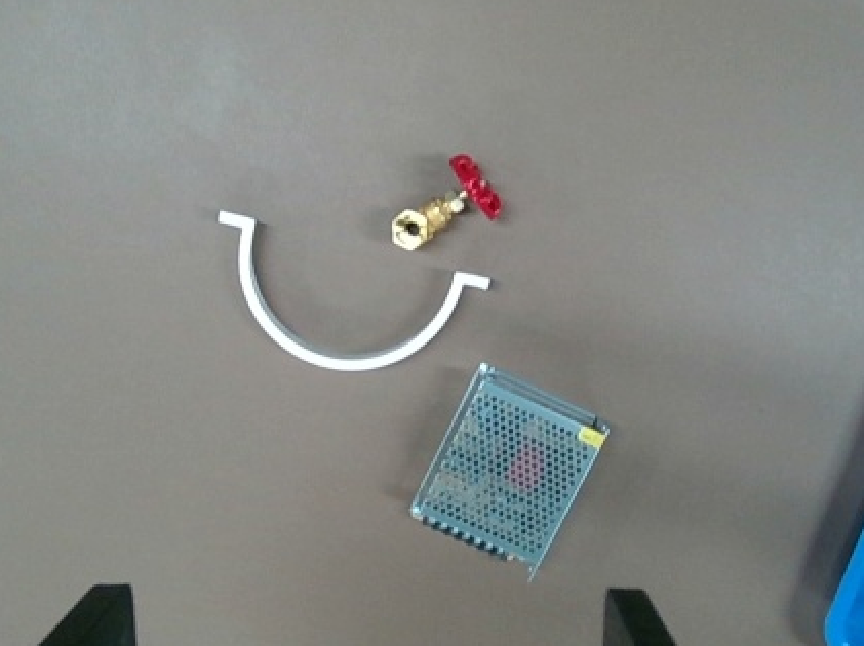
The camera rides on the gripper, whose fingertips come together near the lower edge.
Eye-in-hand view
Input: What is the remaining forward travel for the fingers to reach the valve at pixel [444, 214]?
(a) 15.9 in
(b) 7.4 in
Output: (a) 15.9 in
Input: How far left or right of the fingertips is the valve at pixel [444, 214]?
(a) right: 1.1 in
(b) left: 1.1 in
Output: (a) right: 1.1 in
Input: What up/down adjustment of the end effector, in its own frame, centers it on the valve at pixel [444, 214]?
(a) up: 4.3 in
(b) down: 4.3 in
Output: (a) up: 4.3 in
